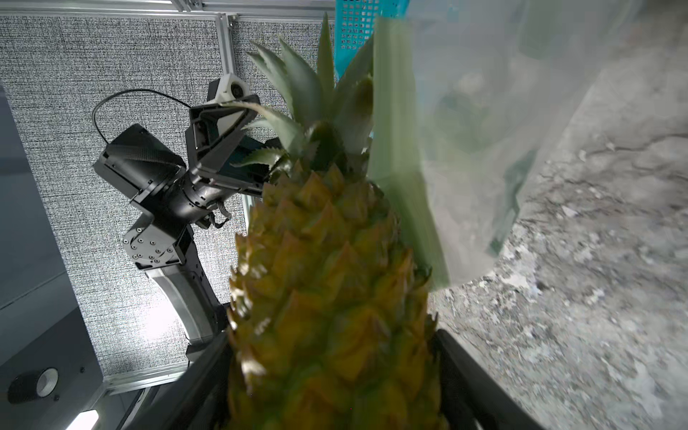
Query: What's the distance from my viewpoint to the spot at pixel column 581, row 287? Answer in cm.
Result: Its depth is about 21.7 centimeters.
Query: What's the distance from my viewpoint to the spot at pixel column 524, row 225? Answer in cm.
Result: Its depth is about 26.5 centimeters.
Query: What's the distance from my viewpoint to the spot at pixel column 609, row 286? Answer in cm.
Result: Its depth is about 19.6 centimeters.
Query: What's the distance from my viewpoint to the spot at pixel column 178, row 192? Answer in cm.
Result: Its depth is about 28.2 centimeters.
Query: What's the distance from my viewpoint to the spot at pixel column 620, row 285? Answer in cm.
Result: Its depth is about 19.0 centimeters.
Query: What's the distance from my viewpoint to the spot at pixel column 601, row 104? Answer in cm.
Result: Its depth is about 19.0 centimeters.
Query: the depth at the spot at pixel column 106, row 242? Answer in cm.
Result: Roughly 72.4 centimeters from the viewpoint.
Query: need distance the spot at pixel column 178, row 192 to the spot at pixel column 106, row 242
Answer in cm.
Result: About 68.1 centimeters, straight-line.
